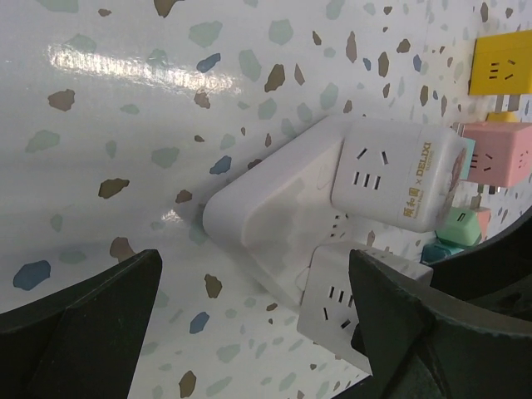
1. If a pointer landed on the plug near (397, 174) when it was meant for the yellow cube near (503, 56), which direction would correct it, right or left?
right
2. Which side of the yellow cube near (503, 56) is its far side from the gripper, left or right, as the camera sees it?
right
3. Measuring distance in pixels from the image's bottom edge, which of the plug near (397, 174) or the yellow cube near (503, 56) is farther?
the yellow cube
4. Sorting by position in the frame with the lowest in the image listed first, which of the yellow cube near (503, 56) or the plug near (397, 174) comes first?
the plug
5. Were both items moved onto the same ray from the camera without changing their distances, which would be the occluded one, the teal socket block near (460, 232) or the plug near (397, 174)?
the teal socket block
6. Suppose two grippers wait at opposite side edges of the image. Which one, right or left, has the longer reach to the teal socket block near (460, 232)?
left
